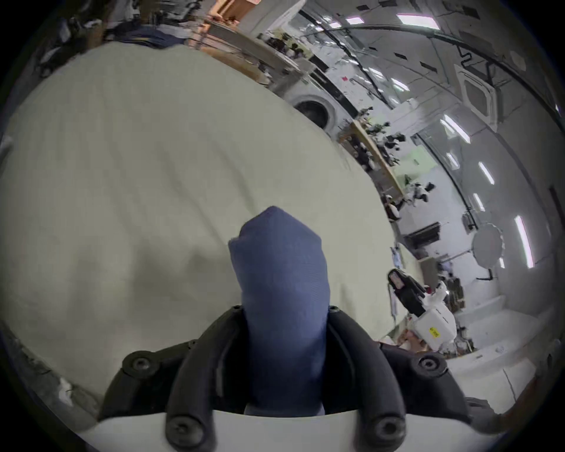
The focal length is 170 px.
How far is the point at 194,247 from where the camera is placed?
0.207 meters

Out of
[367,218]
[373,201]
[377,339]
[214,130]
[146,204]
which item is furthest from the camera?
[373,201]

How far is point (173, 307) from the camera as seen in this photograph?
0.522 feet

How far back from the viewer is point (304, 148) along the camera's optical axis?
0.584 meters

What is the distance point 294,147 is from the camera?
1.737 feet

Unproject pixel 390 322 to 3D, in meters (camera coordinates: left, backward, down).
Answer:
(-0.453, -0.538, 0.405)

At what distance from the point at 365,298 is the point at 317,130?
33.80 inches

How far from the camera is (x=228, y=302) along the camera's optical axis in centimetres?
20.8

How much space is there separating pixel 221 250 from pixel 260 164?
231 millimetres

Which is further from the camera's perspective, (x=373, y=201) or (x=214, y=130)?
(x=373, y=201)

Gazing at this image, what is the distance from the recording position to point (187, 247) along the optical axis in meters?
0.200

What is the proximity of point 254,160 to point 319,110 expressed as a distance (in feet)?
3.962

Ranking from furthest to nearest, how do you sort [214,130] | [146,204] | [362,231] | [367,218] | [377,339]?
[367,218]
[362,231]
[377,339]
[214,130]
[146,204]

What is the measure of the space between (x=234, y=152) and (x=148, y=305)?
0.318 meters

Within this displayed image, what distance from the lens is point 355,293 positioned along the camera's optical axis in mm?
428

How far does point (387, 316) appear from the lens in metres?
0.540

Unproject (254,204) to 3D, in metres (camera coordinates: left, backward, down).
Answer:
(0.054, -0.310, -0.041)

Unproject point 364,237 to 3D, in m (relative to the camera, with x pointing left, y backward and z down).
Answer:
(-0.326, -0.621, 0.043)

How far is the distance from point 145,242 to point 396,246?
50.79 inches

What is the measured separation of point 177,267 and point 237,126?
366mm

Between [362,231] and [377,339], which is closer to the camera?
[377,339]

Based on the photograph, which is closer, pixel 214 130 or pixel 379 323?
pixel 214 130

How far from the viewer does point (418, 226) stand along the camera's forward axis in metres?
3.864
